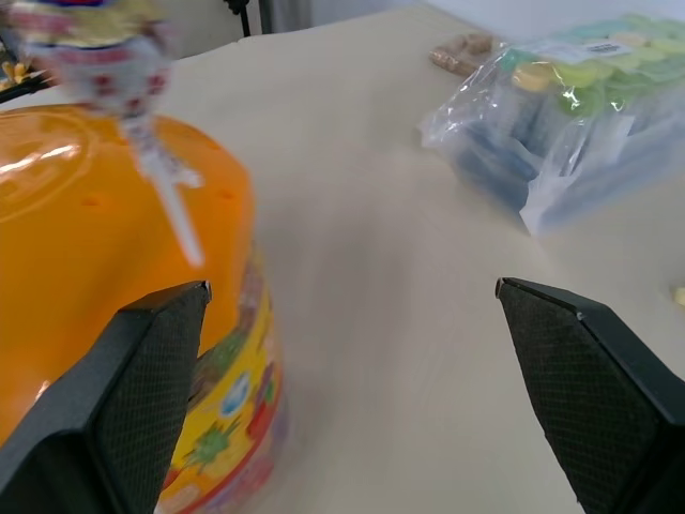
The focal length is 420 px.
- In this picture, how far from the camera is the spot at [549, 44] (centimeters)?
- 37.9 cm
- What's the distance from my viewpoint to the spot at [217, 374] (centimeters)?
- 12.8 cm
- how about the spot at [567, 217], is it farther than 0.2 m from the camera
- yep
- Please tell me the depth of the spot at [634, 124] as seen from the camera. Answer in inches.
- 14.0 in
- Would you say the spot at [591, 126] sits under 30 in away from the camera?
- yep
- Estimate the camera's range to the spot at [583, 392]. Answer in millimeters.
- 70 mm
